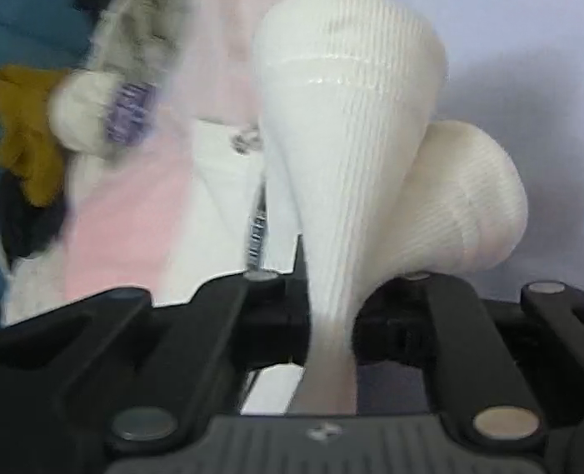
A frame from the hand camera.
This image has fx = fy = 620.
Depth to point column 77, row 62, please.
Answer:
147.5 centimetres
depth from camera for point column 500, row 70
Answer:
21.6 centimetres
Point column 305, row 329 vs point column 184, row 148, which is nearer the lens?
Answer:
point column 305, row 329
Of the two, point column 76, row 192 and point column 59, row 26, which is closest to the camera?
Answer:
point column 76, row 192
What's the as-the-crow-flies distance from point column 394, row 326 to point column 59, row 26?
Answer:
157.1 centimetres
